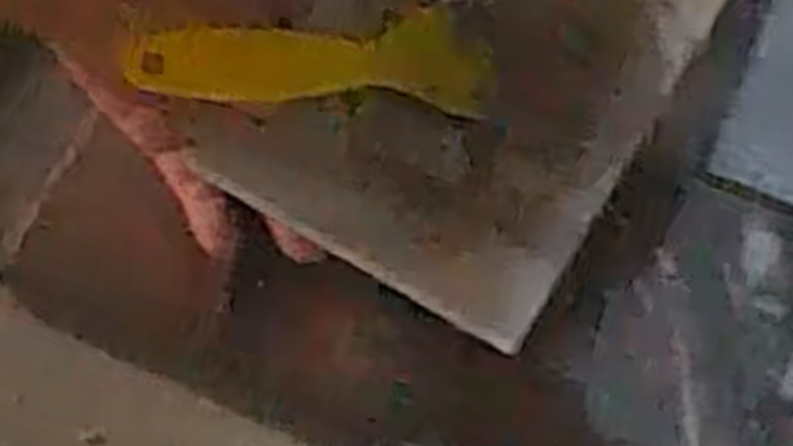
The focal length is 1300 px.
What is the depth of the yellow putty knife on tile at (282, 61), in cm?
44.0
